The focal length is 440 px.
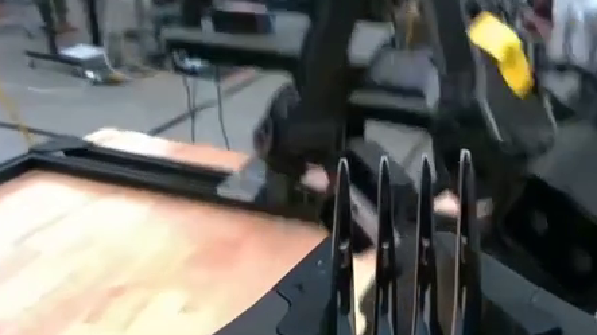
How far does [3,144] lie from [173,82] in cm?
177.1

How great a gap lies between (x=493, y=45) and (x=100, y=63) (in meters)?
4.60

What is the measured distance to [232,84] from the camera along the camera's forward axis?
163.03 inches

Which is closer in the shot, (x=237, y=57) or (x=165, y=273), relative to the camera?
(x=165, y=273)

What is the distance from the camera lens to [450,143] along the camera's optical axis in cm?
24.7

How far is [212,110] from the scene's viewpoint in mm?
3645

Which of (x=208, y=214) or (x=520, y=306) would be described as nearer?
(x=520, y=306)

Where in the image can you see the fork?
[386,272]

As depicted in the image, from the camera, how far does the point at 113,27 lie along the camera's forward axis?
466.4 centimetres

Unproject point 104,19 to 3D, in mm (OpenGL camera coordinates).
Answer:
(-1917, 1475, -4610)

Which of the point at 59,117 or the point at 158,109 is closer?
the point at 59,117

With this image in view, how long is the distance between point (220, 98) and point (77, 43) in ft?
6.25

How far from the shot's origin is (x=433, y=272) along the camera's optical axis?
88 millimetres

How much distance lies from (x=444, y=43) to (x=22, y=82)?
174.24 inches

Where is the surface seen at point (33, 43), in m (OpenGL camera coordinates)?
(-2.729, 1.280, -4.849)

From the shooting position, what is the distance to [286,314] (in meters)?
0.07

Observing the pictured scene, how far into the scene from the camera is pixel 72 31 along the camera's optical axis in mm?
4680

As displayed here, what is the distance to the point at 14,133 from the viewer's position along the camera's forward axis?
2947 millimetres
